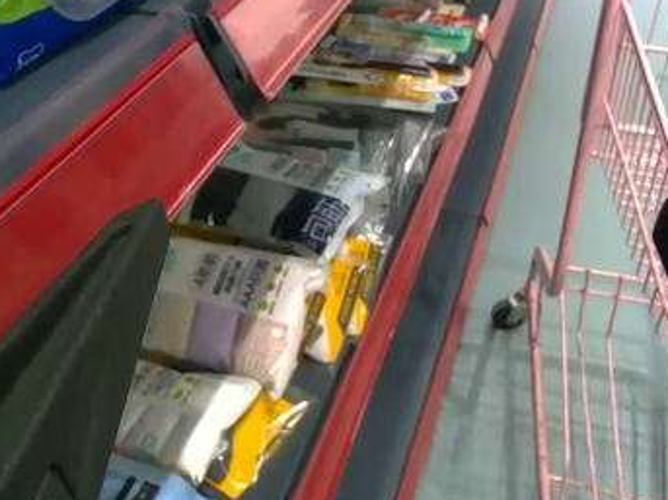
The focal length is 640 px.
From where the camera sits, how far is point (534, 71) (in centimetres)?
185.6

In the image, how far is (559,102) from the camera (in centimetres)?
176.7

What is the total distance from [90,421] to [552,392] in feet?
3.833

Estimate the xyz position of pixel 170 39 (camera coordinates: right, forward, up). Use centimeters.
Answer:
(-5.4, 21.8, 7.0)

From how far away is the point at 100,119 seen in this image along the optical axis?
19.1cm

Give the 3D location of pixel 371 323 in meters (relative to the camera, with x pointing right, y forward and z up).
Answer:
(0.038, 0.663, -0.076)

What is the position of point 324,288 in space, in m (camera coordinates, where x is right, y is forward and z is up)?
(-0.009, 0.622, -0.038)

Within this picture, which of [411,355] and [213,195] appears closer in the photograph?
[213,195]

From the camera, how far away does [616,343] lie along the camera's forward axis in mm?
1228

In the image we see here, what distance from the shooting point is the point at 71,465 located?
0.280 ft

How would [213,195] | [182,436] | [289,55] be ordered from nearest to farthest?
[289,55] → [182,436] → [213,195]

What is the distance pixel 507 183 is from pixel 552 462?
2.288 ft

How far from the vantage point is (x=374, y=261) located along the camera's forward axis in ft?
2.193

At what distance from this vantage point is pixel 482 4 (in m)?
1.186

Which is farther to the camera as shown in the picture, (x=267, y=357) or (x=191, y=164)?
(x=267, y=357)

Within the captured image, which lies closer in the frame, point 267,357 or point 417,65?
point 267,357

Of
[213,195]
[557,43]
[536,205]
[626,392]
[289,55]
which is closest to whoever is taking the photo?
[289,55]

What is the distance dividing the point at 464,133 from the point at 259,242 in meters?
0.437

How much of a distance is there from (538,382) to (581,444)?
124 mm

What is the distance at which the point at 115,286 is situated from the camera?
0.330ft

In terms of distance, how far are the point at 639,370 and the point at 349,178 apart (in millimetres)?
808

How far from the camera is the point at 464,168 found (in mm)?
1403

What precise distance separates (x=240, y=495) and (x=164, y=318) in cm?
18.0
